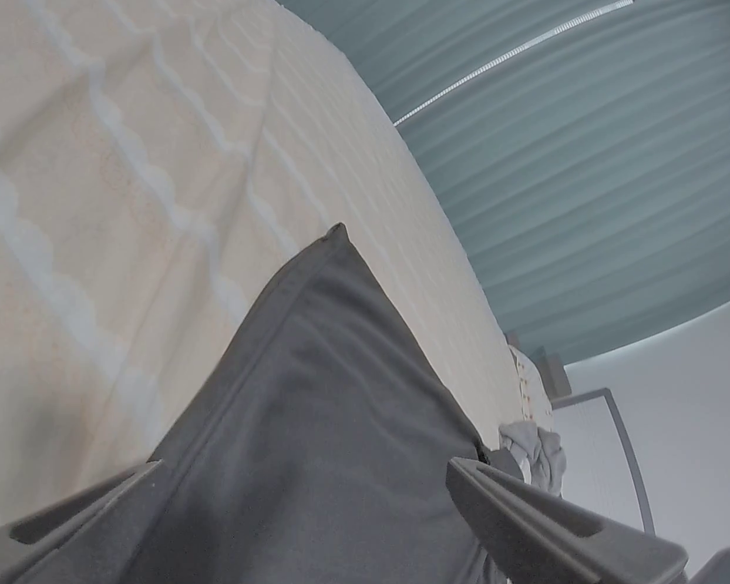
1. Which is more close to camera, the surface at (266, 316) or the surface at (536, 386)? Tell me briefly.
The surface at (266, 316), by the look of it.
2. Which is more close to camera, the surface at (241, 315) or the surface at (229, 50)? Tell me briefly.
The surface at (241, 315), by the look of it.
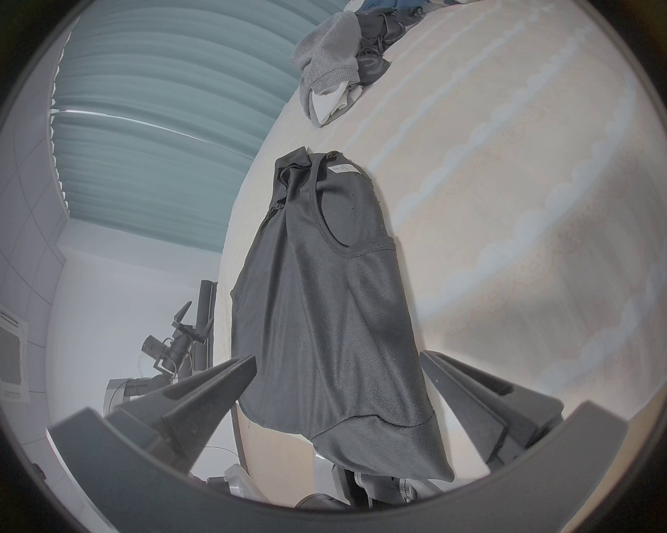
3. Which is more close to camera, the surface at (485, 327) or the surface at (323, 190)? Tell me briefly.
The surface at (485, 327), by the look of it.
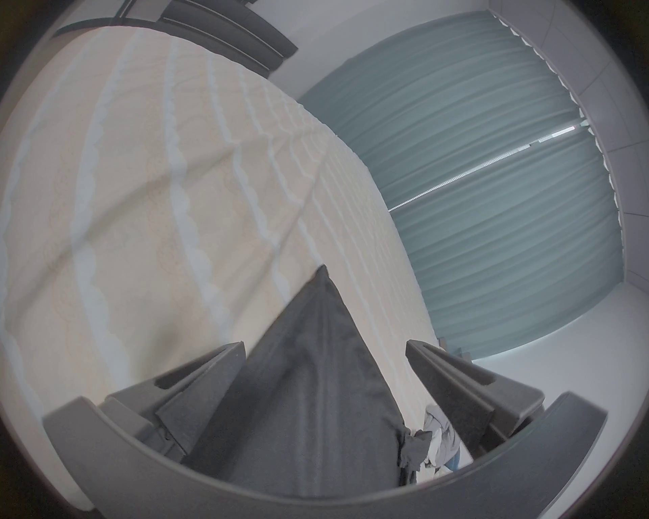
4. Which is more close to camera, the surface at (347, 253) or the surface at (424, 264)? Tell me briefly.
The surface at (347, 253), by the look of it.
